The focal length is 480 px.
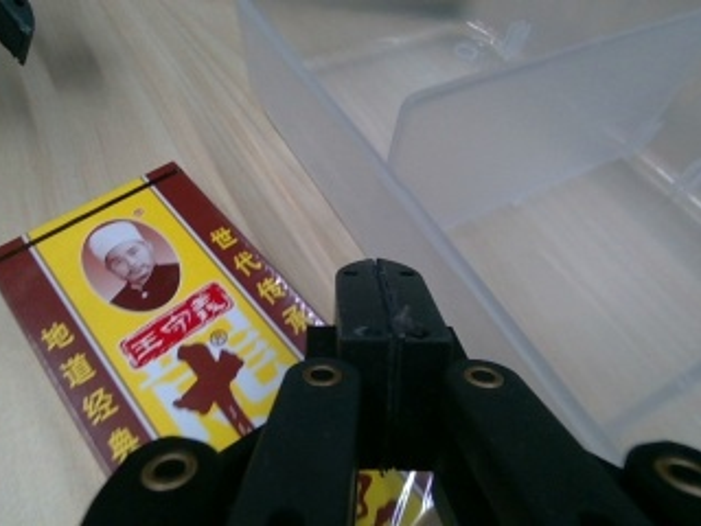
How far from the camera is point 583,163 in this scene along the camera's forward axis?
7.31 inches

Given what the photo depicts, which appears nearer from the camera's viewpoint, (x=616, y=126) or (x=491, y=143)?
(x=491, y=143)

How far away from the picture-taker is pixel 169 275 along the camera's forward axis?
122 mm

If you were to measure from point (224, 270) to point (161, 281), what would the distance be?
0.016 m

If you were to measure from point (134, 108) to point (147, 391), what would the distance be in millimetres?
135

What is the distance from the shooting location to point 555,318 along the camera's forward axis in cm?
15.5

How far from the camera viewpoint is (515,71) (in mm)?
125

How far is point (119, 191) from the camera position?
13.6 centimetres

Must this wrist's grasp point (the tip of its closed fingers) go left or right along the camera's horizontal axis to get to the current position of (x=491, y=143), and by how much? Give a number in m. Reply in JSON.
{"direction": "right", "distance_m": 0.039}

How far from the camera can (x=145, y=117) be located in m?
0.190

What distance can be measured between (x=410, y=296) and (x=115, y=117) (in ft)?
0.528

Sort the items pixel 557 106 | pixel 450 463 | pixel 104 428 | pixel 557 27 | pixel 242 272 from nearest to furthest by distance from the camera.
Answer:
pixel 450 463 → pixel 104 428 → pixel 242 272 → pixel 557 106 → pixel 557 27

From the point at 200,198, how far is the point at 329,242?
0.046 meters

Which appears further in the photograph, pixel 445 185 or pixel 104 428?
pixel 445 185

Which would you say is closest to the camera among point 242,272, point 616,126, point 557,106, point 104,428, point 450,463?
point 450,463

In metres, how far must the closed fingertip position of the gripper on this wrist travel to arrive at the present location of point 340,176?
0.043

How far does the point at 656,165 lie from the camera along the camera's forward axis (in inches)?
7.64

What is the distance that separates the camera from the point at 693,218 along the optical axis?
0.184 metres

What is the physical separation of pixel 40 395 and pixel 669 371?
0.599 ft

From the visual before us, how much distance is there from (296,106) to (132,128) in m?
0.081

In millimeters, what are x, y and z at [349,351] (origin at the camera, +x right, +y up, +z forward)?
(0, -14, 73)

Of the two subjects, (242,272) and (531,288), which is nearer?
(242,272)

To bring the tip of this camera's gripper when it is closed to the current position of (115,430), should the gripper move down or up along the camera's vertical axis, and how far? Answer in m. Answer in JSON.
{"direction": "down", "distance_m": 0.030}

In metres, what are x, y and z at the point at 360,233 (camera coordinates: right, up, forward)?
(0.003, 0.009, 0.150)

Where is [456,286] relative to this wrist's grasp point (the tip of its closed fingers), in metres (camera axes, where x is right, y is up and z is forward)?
(0.020, 0.002, -0.009)

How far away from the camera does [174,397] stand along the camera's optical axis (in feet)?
0.346

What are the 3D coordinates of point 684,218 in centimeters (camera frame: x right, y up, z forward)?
(12.5, 1.7, 18.4)
